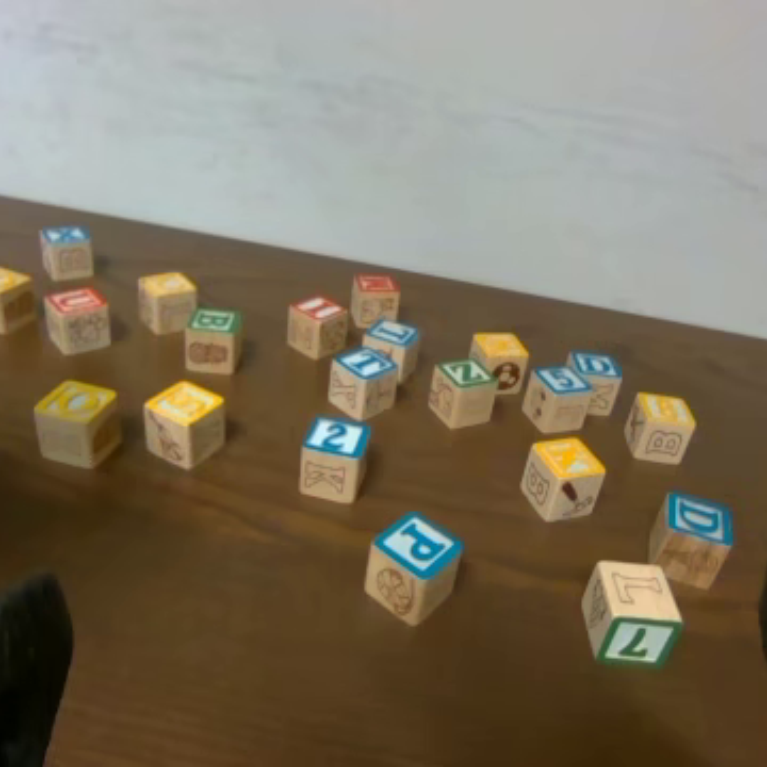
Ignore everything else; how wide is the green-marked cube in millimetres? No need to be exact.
42 mm.
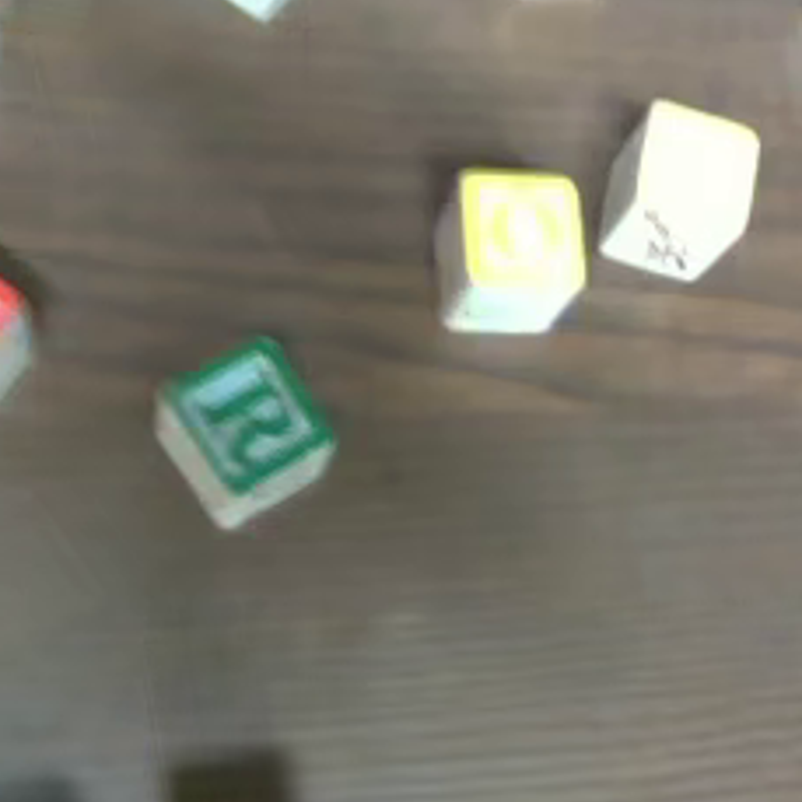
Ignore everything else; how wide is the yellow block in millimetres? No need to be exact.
38 mm.
